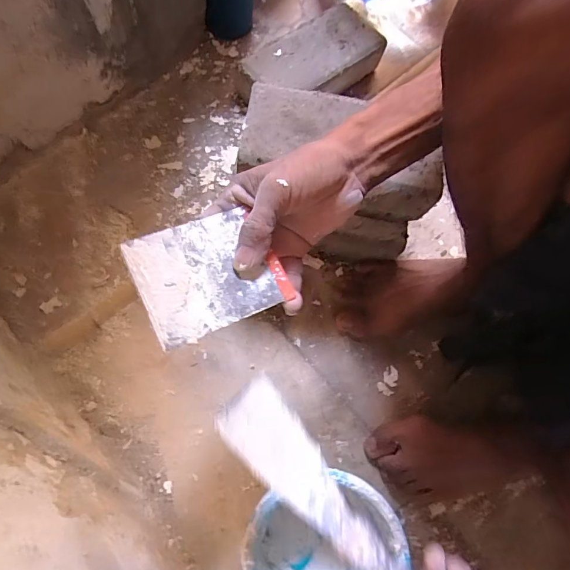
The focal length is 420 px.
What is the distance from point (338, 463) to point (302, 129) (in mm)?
386

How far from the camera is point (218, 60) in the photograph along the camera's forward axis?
668mm

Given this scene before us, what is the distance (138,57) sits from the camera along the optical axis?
1.917 ft

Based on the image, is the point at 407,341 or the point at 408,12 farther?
the point at 408,12

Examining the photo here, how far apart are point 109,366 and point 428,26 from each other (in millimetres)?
746

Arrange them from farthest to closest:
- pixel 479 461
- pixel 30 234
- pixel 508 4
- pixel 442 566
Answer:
pixel 30 234 > pixel 479 461 > pixel 442 566 > pixel 508 4

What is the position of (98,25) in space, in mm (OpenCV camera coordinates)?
(-239, -333, 500)

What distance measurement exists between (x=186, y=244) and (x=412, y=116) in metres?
0.199

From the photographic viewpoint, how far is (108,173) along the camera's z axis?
59.1 cm

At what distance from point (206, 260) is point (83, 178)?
1.296 ft

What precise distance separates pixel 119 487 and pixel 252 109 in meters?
0.427

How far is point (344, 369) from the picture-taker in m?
0.561

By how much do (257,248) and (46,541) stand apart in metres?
0.259

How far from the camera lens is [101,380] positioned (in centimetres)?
51.7

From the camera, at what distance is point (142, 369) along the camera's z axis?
527mm

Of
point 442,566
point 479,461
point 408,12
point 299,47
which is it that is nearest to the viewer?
point 442,566

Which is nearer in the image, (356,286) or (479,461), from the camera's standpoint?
(479,461)

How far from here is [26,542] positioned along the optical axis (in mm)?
277

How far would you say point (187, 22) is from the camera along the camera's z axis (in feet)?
2.117

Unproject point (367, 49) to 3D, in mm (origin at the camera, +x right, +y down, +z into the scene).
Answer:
(118, -349, 621)

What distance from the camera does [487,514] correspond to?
0.537m

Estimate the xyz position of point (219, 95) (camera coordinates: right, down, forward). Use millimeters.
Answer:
(-105, -301, 643)

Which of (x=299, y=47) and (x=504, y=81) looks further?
(x=299, y=47)
